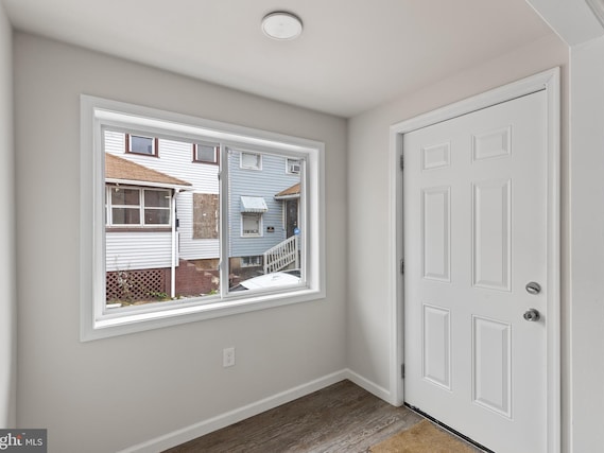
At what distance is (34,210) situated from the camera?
171 centimetres

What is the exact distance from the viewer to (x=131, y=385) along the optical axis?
196 cm

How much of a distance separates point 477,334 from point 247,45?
2.20 metres

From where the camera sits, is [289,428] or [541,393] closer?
[541,393]

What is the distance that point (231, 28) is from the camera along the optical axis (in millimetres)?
1630

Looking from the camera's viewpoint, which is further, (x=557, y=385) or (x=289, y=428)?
(x=289, y=428)

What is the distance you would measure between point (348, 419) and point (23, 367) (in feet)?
6.50

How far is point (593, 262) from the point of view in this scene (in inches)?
51.2

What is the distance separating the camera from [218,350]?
2.27 m

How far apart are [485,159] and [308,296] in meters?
1.65

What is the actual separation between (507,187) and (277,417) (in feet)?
7.21

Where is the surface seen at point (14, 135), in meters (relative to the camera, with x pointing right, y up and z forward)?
(-1.42, 0.45, 1.65)

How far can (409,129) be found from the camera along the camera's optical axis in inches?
93.8

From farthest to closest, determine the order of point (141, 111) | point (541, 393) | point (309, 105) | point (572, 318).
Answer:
1. point (309, 105)
2. point (141, 111)
3. point (541, 393)
4. point (572, 318)

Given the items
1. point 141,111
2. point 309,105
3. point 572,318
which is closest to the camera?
point 572,318

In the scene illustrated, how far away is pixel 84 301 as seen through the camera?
1823 mm

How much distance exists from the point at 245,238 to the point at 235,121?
0.88 m

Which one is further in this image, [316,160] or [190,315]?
[316,160]

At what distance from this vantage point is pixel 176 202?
7.48 ft

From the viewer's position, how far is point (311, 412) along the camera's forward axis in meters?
2.43

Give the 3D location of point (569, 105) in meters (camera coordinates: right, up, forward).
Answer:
(1.31, 0.59, 1.54)

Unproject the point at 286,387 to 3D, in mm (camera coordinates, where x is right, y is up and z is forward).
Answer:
(-124, -1287, 2582)

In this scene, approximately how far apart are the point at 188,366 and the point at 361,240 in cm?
163
